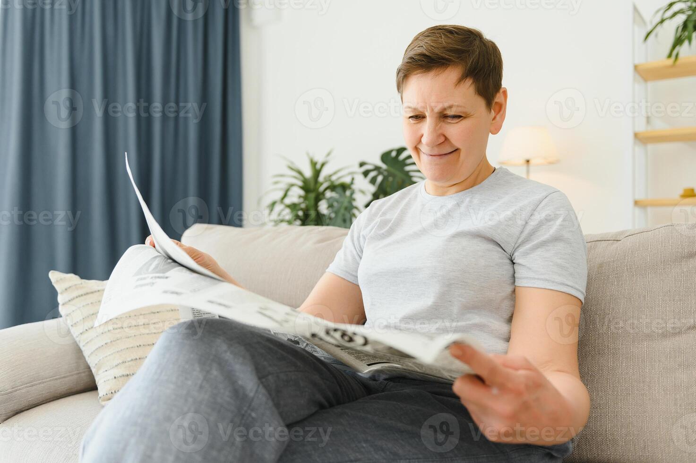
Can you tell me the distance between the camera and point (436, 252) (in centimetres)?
96

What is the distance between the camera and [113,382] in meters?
1.31

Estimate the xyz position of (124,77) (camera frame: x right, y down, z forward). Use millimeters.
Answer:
(-1264, -871, 3150)

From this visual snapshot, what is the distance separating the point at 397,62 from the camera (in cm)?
322

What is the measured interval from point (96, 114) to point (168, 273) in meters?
2.65

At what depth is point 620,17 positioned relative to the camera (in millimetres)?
2566

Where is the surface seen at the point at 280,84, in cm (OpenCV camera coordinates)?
(-45, -98, 374)

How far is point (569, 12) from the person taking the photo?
272 centimetres

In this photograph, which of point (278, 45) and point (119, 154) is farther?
point (278, 45)

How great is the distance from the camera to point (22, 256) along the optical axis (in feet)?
9.20

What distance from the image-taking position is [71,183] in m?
2.93

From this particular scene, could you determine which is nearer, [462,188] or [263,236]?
[462,188]

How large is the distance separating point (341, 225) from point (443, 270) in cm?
192

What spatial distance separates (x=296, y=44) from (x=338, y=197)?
4.28 feet

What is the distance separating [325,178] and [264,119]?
101cm

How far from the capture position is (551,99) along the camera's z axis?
2797 millimetres

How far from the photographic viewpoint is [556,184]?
2.81 m

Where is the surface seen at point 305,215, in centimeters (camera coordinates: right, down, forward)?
(-23, -9, 310)

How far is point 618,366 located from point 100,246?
273 cm

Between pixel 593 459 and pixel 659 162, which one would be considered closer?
pixel 593 459

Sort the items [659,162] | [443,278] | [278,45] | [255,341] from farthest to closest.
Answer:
[278,45]
[659,162]
[443,278]
[255,341]

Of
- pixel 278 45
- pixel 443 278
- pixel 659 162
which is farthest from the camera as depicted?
pixel 278 45

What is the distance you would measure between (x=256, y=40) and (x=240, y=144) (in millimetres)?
745
